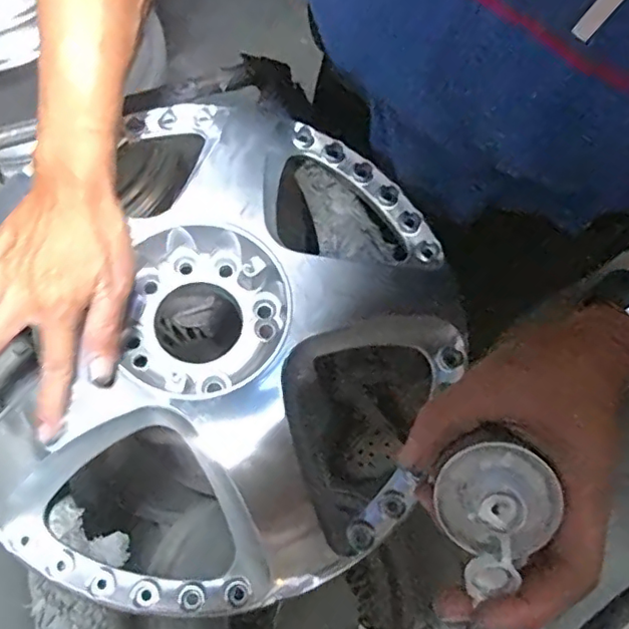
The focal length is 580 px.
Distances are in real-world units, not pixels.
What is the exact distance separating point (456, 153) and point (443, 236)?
72 millimetres

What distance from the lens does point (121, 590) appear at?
0.392 metres

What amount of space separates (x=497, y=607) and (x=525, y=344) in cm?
13.3

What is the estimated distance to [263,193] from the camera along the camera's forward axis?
18.94 inches

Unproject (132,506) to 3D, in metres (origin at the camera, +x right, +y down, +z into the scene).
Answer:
(-0.286, 0.301, 0.868)

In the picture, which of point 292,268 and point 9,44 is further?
point 9,44

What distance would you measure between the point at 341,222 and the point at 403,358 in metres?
0.140

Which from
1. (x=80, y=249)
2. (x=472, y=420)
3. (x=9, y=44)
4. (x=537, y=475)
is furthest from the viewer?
(x=9, y=44)

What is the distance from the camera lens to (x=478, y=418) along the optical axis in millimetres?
301

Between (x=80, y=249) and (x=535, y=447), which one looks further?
(x=80, y=249)

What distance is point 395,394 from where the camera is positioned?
1.649 feet

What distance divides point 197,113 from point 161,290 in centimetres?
17.9

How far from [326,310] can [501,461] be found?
0.638 ft

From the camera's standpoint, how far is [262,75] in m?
0.614

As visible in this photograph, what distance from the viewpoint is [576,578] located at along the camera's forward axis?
0.853 feet

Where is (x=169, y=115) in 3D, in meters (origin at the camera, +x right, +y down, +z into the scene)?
(-0.139, -0.188, 0.542)

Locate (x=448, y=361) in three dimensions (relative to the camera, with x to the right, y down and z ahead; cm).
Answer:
(10.9, 4.0, 48.8)

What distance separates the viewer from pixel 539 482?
0.272 m

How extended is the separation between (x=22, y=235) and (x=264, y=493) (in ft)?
0.932

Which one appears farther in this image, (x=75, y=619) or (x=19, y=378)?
(x=19, y=378)

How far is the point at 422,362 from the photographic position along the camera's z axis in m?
0.504

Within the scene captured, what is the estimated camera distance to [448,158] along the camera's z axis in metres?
0.498

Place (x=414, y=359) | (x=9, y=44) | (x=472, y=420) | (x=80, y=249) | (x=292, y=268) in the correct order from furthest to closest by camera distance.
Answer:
(x=9, y=44), (x=414, y=359), (x=292, y=268), (x=80, y=249), (x=472, y=420)
